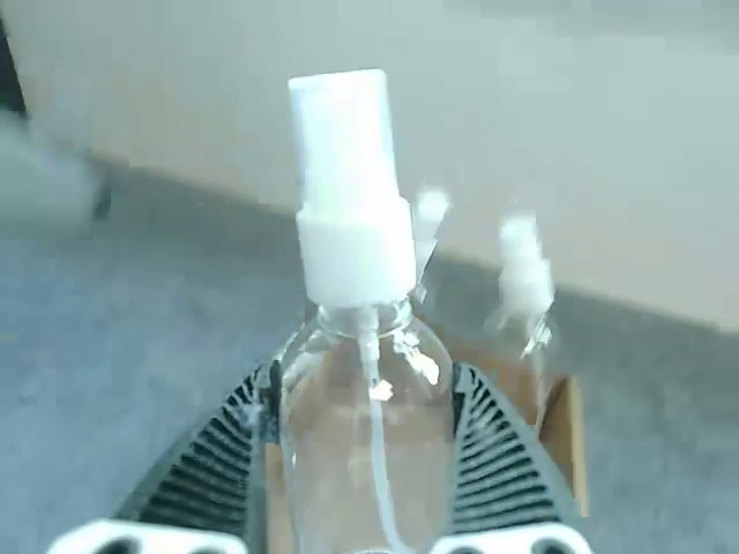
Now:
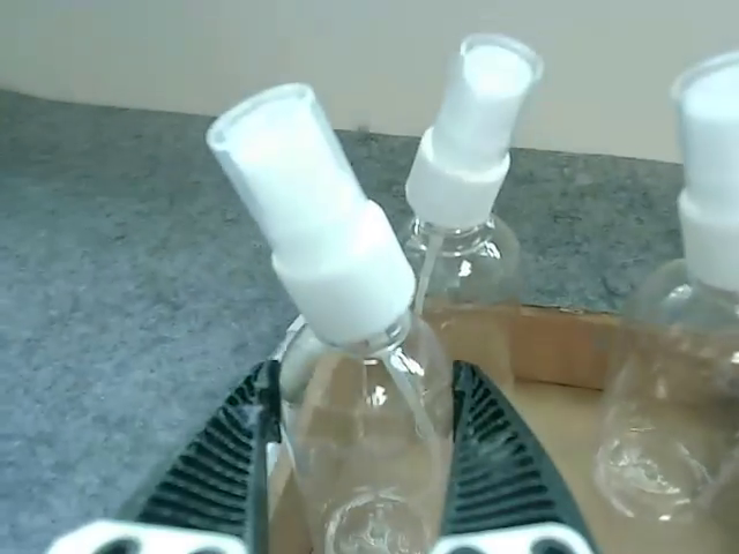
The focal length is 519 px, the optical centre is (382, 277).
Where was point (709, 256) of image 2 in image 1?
[508, 297]
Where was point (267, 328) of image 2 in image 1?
[266, 340]
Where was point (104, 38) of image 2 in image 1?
[161, 124]
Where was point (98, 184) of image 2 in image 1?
[140, 227]
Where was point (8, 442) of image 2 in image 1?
[76, 385]
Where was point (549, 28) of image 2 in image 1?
[477, 182]
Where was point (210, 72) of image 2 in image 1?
[239, 164]
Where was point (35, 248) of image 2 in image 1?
[90, 264]
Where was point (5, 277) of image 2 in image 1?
[66, 280]
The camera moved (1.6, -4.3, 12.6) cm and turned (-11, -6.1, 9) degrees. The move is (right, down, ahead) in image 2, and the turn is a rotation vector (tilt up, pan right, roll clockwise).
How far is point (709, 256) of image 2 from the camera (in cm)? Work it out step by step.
Same point in image 1: (508, 297)
Lens distortion: small
With the camera's turn undone = (508, 297) rotated by (11, 6.1, -9) degrees = (564, 170)
Disparity in x = 564 − 709 = -145 px
Pixels from centre = 564 − 382 = 182 px
Depth = (focal length × move right − pixels from centre × move ahead) ÷ disparity = (519 × 1.6 − 182 × 12.6) ÷ (-145) = (830.4 − 2293.2) ÷ (-145) = -1462.8 ÷ (-145) = 10.1 cm
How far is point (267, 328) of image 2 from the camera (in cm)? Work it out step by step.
Same point in image 1: (266, 340)
Lens distortion: small
With the camera's turn undone = (266, 340) rotated by (11, 6.1, -9) degrees = (327, 253)
Disparity in y = 253 − 328 = -75 px
Pixels from centre = 253 − 277 = -24 px
Depth = (focal length × move down − pixels from centre × move ahead) ÷ disparity = (519 × (-4.3) − (-24) × 12.6) ÷ (-75) = (-2231.7 − (-302.4)) ÷ (-75) = -1929.3 ÷ (-75) = 25.7 cm
